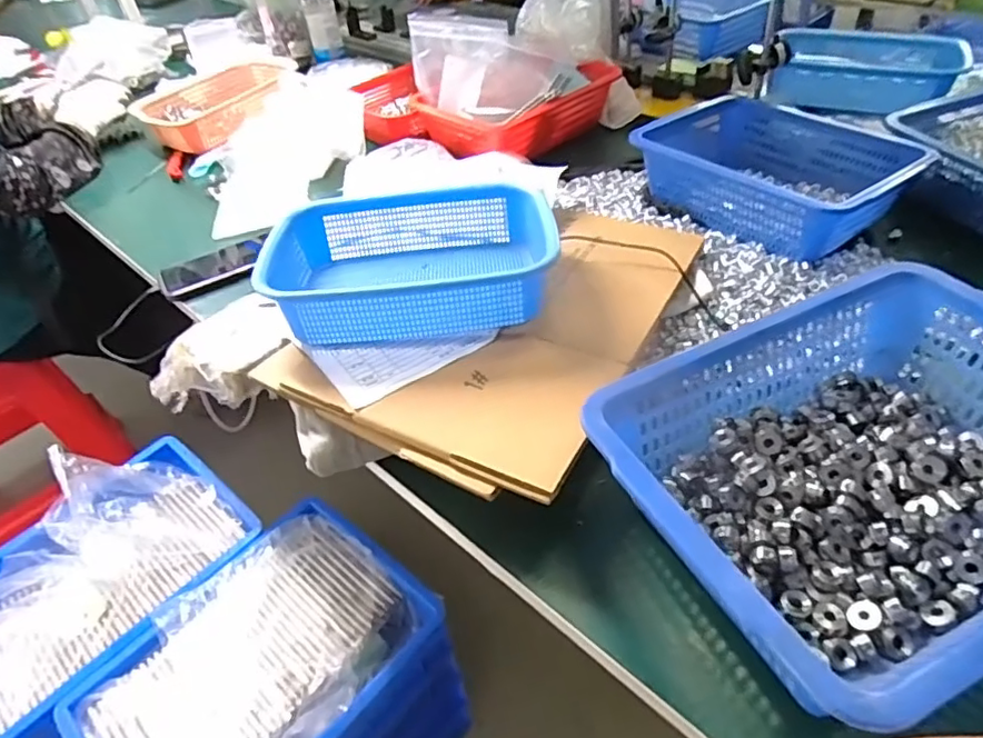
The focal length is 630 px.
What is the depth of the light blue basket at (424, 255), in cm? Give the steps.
Opposite edges: (251, 282), (559, 247)
Real size ~ 32.5 cm
Size in pixels = sqrt((559 - 251)**2 + (282 - 247)**2) = 310 px
Depth = focal length * real size / size in pixels = 630 * 32.5 / 310 = 66.0 cm
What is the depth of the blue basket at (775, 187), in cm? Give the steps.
Opposite edges: (629, 134), (892, 206)
Real size ~ 36.1 cm
Size in pixels = sqrt((892 - 629)**2 + (206 - 134)**2) = 273 px
Depth = focal length * real size / size in pixels = 630 * 36.1 / 273 = 83.3 cm
